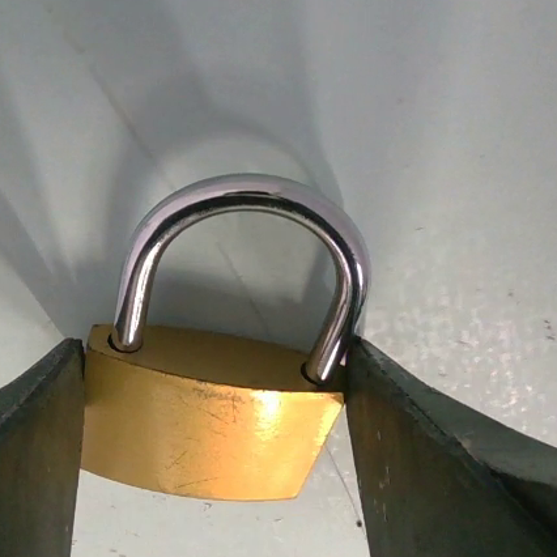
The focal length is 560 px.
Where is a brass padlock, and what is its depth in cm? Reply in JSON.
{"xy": [212, 411], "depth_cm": 13.6}
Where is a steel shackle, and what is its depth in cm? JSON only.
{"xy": [232, 192], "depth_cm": 11.8}
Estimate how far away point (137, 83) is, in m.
0.110
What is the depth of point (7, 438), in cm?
8.4
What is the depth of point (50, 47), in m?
0.107
